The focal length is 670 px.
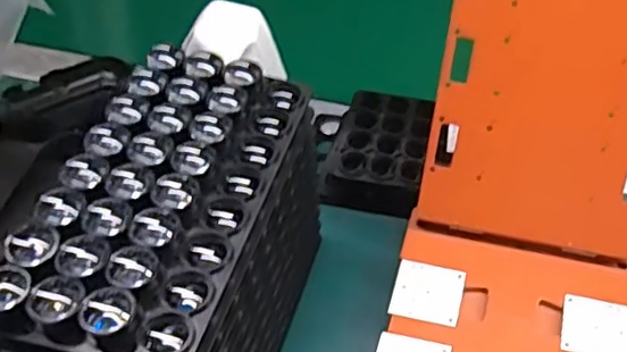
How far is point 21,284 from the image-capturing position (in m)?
0.326

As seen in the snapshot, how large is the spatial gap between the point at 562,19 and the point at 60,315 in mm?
345

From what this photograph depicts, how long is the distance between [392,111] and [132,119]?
24.1 cm

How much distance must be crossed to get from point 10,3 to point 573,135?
16.68 inches

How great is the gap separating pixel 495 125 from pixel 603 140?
0.076 m

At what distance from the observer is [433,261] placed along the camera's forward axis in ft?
1.552

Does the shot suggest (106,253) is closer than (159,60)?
Yes

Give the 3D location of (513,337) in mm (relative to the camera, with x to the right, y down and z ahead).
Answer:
(136, 109, 428)

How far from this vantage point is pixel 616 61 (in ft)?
1.409

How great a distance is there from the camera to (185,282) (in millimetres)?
334

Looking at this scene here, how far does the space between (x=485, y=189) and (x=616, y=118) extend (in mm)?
102

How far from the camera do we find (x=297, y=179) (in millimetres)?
440

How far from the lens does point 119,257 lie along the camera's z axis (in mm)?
329

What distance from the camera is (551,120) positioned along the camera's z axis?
45.1 centimetres

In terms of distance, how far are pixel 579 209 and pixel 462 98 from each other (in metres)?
0.115

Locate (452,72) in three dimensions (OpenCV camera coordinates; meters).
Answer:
(0.099, -0.071, 0.461)

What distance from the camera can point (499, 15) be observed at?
0.448 metres

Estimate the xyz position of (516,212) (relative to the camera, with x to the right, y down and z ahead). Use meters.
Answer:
(0.148, 0.027, 0.466)

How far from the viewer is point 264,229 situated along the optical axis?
386 millimetres
